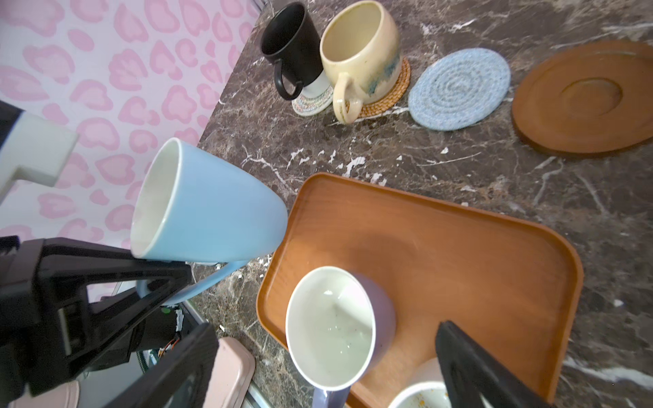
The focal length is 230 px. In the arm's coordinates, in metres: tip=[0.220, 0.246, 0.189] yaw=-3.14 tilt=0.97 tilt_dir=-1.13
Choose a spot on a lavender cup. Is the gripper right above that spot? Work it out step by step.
Lavender cup: at (339, 325)
Going straight down, the gripper lands at: (413, 315)
Gap right in the image ≈ -0.079 m
Gap up in the image ≈ -0.011 m
Image right, in the arm's axes = (cos(yaw), sin(yaw)) = (cos(-3.14), sin(-3.14)) = (-1.000, -0.002)
Image up, in the arm's axes = (-sin(yaw), cos(yaw)) = (0.002, -1.000)
Move = gap right × image right + gap up × image up = -0.079 × (-1.000, -0.002) + (-0.011) × (0.002, -1.000) = (0.079, 0.011) m
New position = tip + move = (0.220, 0.246) + (0.079, 0.011) = (0.299, 0.257) m
Length of the move = √(0.079² + 0.011²) = 0.080 m
Lined up (within 0.02 m)? 0.080 ≥ 0.02, so no
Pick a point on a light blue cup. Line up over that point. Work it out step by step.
Light blue cup: at (212, 208)
Going straight down, the gripper lands at: (413, 315)
Gap right in the image ≈ -0.085 m
Gap up in the image ≈ 0.067 m
Image right, in the arm's axes = (cos(yaw), sin(yaw)) = (cos(-3.14), sin(-3.14)) = (-1.000, -0.002)
Image up, in the arm's axes = (-sin(yaw), cos(yaw)) = (0.002, -1.000)
Move = gap right × image right + gap up × image up = -0.085 × (-1.000, -0.002) + 0.067 × (0.002, -1.000) = (0.085, -0.067) m
New position = tip + move = (0.220, 0.246) + (0.085, -0.067) = (0.305, 0.179) m
Length of the move = √(0.085² + (-0.067)²) = 0.108 m
Already lined up (within 0.02 m)? 0.108 ≥ 0.02, so no
